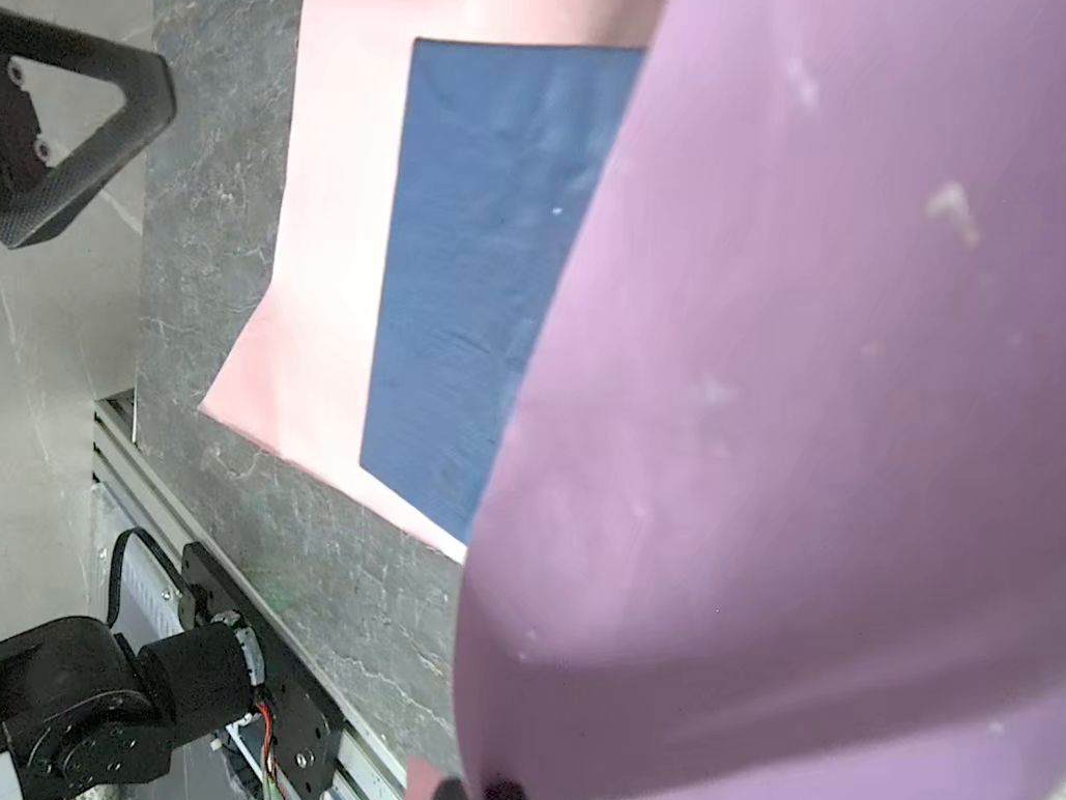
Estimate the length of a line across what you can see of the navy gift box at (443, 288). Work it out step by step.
Actual size ≈ 13.1 cm
Edges: (376, 479), (531, 45)
Apparent size = √((531 − 376)² + (479 − 45)²) = 461 px
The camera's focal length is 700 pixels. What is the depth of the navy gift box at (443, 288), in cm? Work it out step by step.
Distance from the camera = focal length × actual size ÷ apparent size = 700 × 13.1 ÷ 461 = 19.9 cm
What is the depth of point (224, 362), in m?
0.471
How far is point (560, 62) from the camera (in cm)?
16.5
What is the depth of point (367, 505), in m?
0.372
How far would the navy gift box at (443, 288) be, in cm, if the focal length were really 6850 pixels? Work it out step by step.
Distance from the camera = focal length × actual size ÷ apparent size = 6850 × 13.1 ÷ 461 = 194.7 cm
